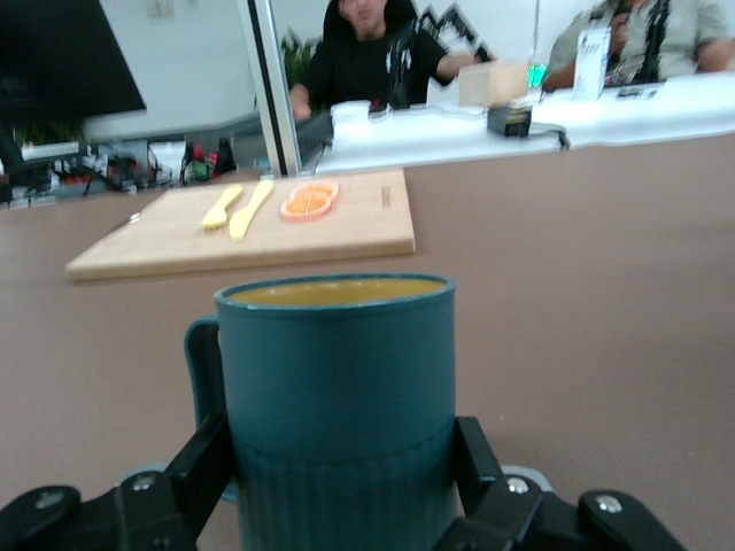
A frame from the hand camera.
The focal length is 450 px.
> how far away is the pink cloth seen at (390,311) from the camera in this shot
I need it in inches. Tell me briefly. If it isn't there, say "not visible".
not visible
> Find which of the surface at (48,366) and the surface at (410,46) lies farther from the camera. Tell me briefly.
the surface at (410,46)
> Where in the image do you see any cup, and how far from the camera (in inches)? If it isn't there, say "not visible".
(335,379), 4.2 inches
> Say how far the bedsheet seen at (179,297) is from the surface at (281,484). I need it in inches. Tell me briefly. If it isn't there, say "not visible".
not visible
